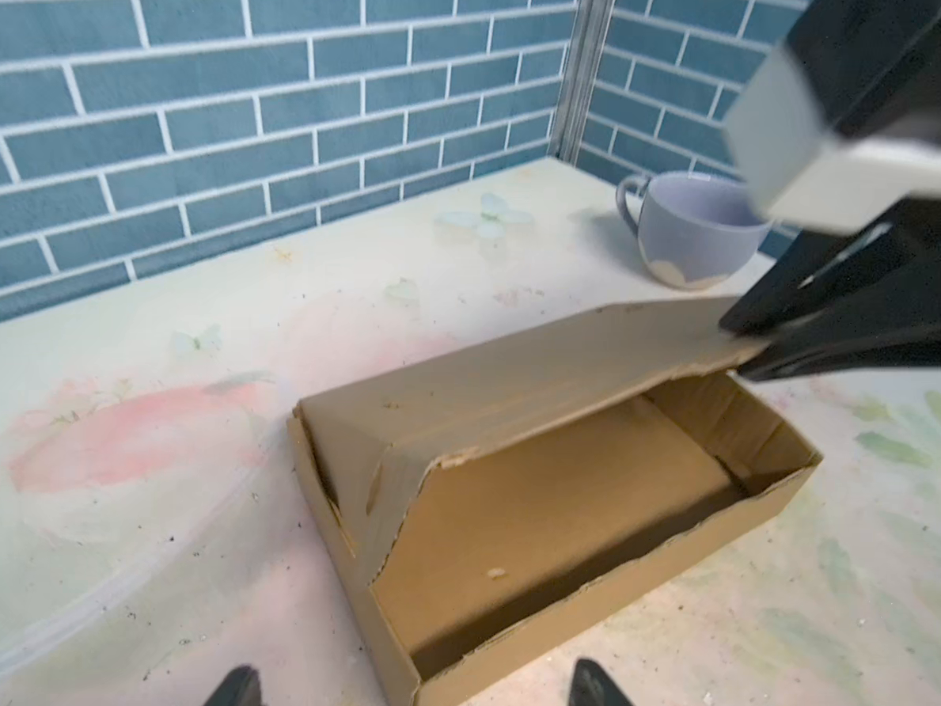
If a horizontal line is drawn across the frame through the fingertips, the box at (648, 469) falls above it.
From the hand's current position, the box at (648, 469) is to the right.
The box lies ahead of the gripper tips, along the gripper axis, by 10 in.
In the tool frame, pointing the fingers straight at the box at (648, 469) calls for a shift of 7 in right and 5 in down.
